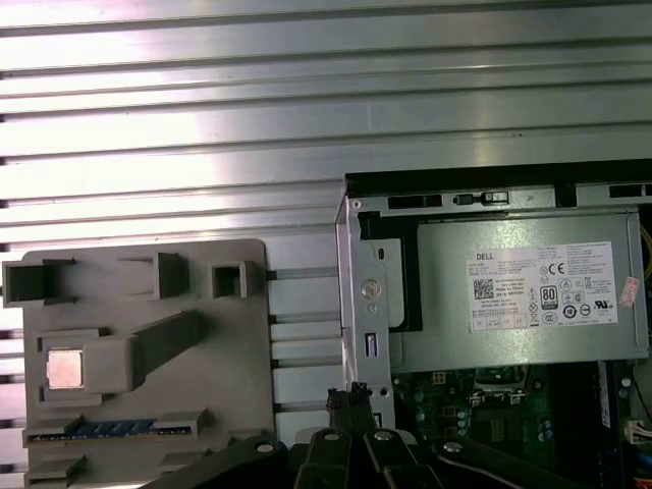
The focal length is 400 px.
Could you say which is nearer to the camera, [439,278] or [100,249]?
[439,278]

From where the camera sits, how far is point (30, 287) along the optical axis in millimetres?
339

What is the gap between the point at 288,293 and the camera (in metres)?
0.365

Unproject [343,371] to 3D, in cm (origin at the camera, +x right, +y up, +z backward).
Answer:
(1.6, -11.0, -36.2)

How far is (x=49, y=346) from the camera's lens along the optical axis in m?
0.348

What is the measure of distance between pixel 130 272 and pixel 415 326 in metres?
0.273

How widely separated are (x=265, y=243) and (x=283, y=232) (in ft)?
0.064

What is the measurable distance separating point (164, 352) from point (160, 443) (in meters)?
0.126

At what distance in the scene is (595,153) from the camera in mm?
371

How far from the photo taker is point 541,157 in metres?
0.371

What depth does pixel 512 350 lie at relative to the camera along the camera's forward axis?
0.681 feet

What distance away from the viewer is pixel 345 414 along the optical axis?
14.1 centimetres

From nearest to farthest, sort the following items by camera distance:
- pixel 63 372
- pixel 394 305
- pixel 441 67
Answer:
pixel 394 305, pixel 63 372, pixel 441 67

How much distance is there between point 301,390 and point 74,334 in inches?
8.03

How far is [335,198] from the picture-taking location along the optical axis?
0.369m

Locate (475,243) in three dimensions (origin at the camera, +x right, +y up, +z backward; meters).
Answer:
(0.077, 0.003, -0.208)

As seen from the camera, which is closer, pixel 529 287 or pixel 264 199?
pixel 529 287

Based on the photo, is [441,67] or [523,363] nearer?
[523,363]

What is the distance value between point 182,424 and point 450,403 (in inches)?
8.92

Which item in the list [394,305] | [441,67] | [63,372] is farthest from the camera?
[441,67]

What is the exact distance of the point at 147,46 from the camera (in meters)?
0.372

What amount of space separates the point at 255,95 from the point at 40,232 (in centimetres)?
23.5

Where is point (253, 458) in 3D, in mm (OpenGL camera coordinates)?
(-18, -50, -96)
